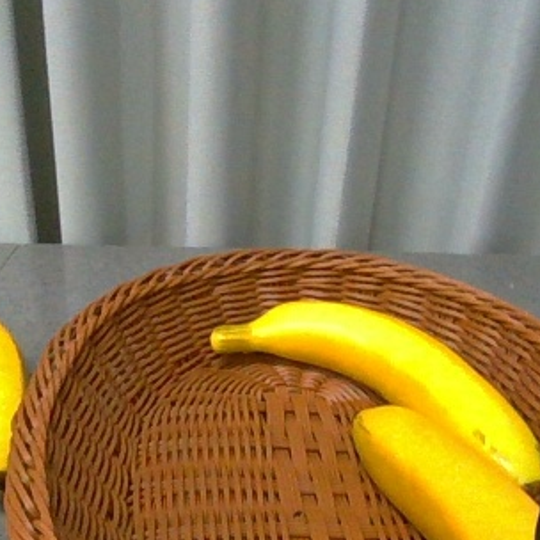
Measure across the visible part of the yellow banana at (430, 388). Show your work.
Real span ≈ 15.8 cm
Opposite edges: (262, 315), (532, 433)
Span in the image = √((532 − 262)² + (433 − 315)²) = 295 px
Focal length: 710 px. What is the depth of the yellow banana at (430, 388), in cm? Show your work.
Distance = focal length × real span ÷ span in the image = 710 × 15.8 ÷ 295 = 38.0 cm
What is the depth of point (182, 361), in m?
0.42
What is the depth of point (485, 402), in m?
0.33
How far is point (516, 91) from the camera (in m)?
0.58
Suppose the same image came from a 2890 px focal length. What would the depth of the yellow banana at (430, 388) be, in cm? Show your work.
Distance = focal length × real span ÷ span in the image = 2890 × 15.8 ÷ 295 = 154.8 cm
